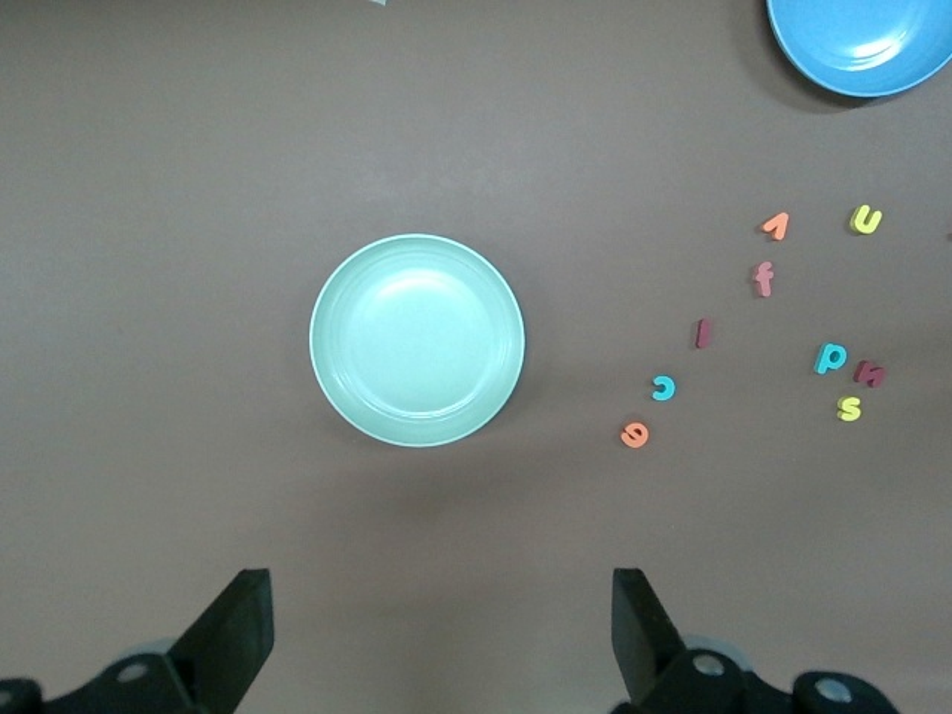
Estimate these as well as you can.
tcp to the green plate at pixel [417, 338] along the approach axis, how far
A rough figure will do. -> 0.39m in the pointing direction.
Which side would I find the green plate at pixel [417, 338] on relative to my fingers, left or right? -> Easy: left.
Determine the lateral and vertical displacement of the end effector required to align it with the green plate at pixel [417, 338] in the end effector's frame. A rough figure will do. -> Go 0.05m left and 0.05m up.
